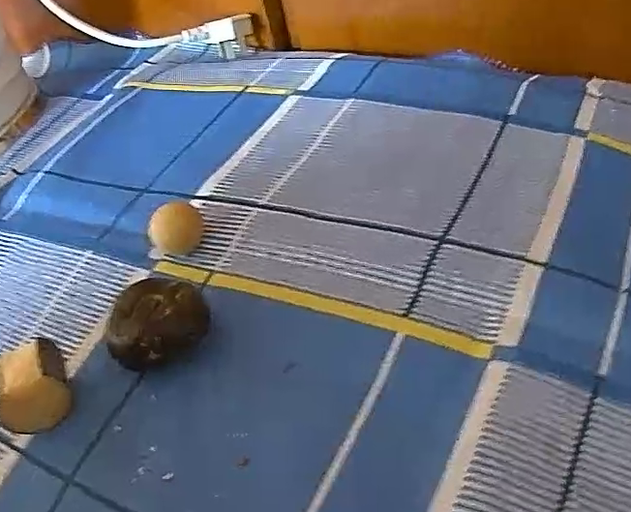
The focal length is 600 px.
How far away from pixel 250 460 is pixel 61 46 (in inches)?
20.41

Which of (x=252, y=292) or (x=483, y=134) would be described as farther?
(x=483, y=134)

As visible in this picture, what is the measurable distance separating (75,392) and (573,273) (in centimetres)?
21.7

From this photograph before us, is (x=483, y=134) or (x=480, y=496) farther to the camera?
(x=483, y=134)

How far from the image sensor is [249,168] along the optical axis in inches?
12.79

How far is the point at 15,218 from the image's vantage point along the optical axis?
34.5 cm

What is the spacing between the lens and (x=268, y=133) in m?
0.349

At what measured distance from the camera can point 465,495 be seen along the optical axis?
6.83 inches

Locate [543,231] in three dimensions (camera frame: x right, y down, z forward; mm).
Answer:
(99, -14, 250)

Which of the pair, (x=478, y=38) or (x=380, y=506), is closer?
(x=380, y=506)

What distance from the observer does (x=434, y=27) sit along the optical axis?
396 mm

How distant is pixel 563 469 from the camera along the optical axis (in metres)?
0.173

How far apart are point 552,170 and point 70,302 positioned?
0.246 meters

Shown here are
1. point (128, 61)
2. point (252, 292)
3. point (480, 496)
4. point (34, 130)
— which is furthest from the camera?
point (128, 61)

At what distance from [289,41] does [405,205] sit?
0.793ft

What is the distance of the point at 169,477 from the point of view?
20.0 centimetres

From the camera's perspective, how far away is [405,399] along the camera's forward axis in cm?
20.5

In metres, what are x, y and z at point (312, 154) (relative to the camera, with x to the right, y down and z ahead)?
(-0.002, -0.056, 0.323)

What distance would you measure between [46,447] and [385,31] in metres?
0.349

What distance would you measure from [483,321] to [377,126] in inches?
5.91

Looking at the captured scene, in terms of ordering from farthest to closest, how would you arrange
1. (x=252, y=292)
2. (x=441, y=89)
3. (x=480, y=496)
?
(x=441, y=89)
(x=252, y=292)
(x=480, y=496)

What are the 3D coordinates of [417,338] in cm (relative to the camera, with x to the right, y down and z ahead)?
(3.9, 3.1, 22.2)

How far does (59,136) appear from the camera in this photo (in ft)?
1.367
